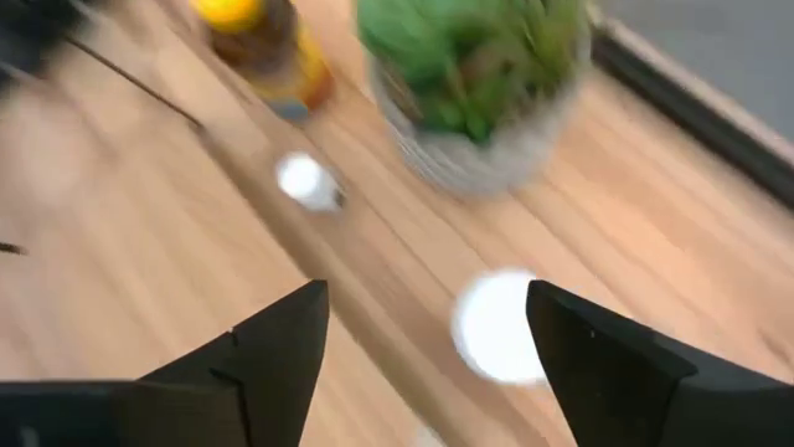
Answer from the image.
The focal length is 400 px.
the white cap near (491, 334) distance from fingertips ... 10.4 centimeters
